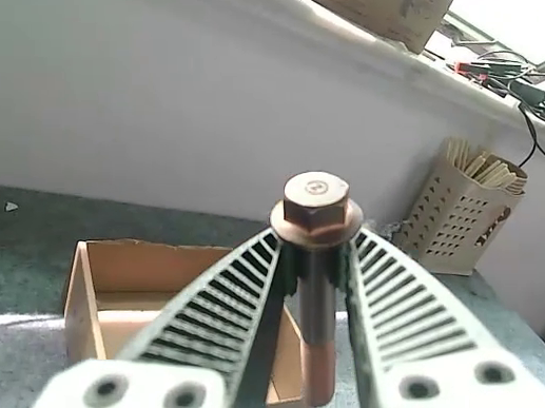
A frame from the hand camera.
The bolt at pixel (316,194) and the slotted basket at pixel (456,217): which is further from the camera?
The slotted basket
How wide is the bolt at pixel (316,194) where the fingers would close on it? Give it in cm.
1.6 centimeters
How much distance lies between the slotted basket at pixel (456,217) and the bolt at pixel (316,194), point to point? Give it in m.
0.597 meters
